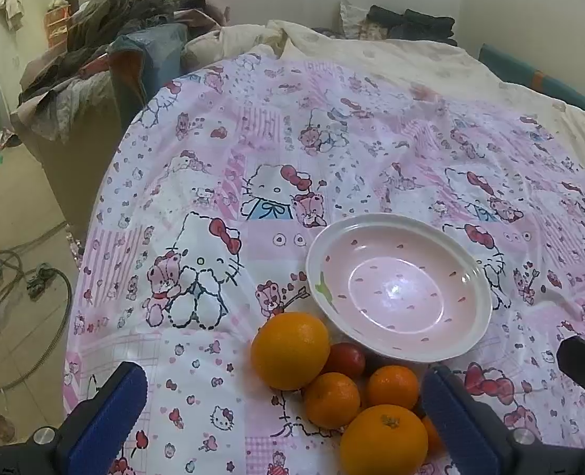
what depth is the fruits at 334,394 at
20.7 cm
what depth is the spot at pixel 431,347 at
26.4 cm
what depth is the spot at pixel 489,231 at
39.4 cm
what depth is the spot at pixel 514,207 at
43.1 cm
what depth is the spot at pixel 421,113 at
63.7 cm
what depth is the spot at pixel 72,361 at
26.2 cm
